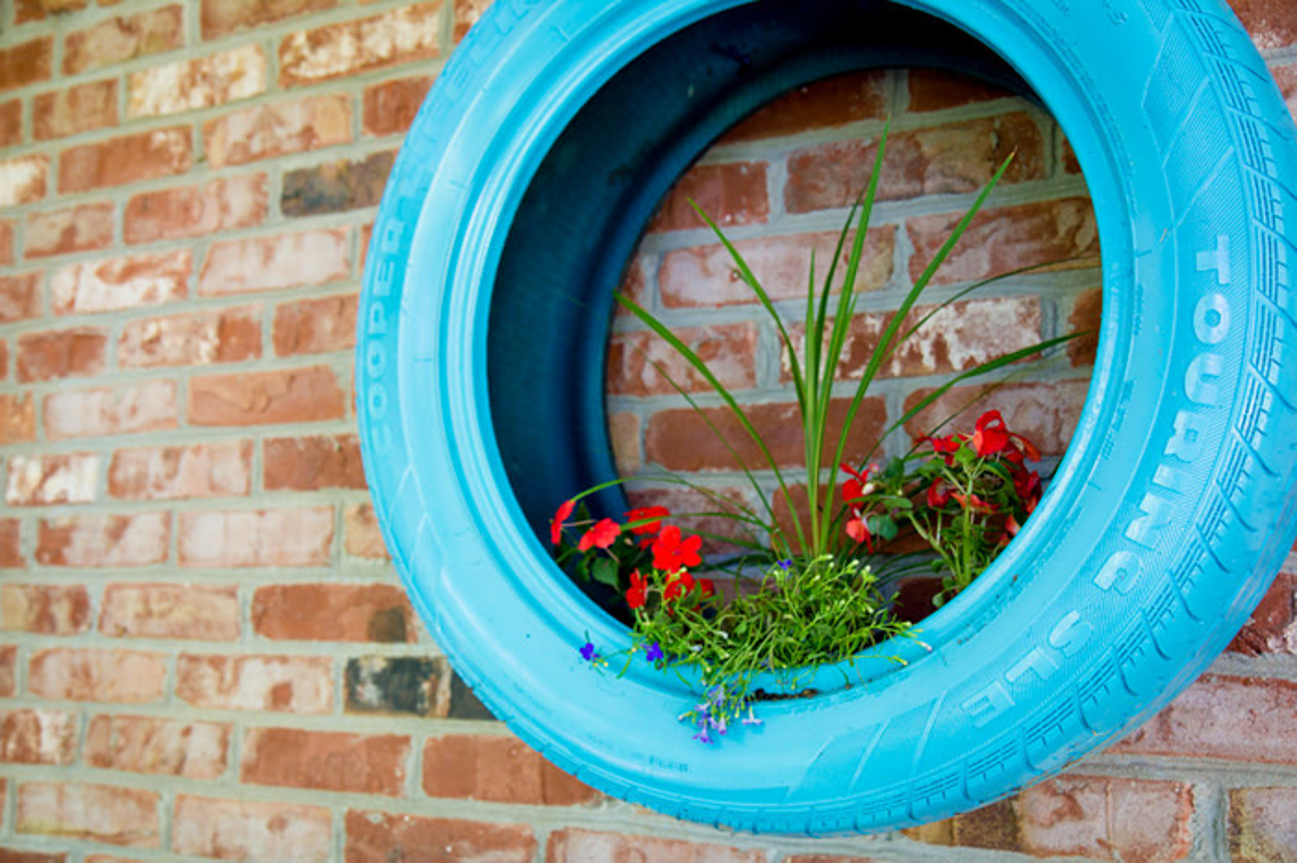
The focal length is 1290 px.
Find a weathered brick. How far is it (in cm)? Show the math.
Position in the image: (918, 163)
Edges: (784, 187), (1044, 143)
Size in pixels = sqrt((1044 - 784)**2 + (187 - 143)**2) = 264 px
True size ~ 19.3 cm
Depth = focal length * true size / size in pixels = 1290 * 19.3 / 264 = 94.3 cm
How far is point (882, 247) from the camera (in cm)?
95.9
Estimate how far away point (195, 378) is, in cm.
117.5
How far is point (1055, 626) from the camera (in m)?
0.707
